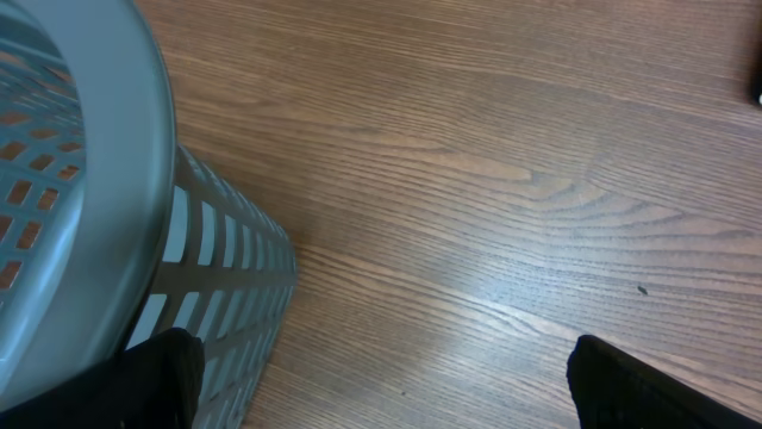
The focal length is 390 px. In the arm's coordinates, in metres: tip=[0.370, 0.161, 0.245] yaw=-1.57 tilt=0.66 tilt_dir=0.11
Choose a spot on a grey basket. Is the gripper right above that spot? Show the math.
Grey basket: at (127, 225)
Going straight down, the gripper lands at: (405, 309)
Offset right in the image ≈ -0.050 m
Offset up in the image ≈ 0.027 m
Image right, in the arm's axes = (cos(yaw), sin(yaw)) = (cos(-1.57), sin(-1.57)) = (0.001, -1.000)
Image up, in the arm's axes = (-sin(yaw), cos(yaw)) = (1.000, 0.001)
Move = offset right × image right + offset up × image up = -0.050 × (0.001, -1.000) + 0.027 × (1.000, 0.001) = (0.027, 0.050) m
New position = tip + move = (0.370, 0.161) + (0.027, 0.050) = (0.397, 0.211) m
Length of the move = √(0.027² + 0.050²) = 0.057 m
Lined up (within 0.02 m)? 0.057 ≥ 0.02, so no
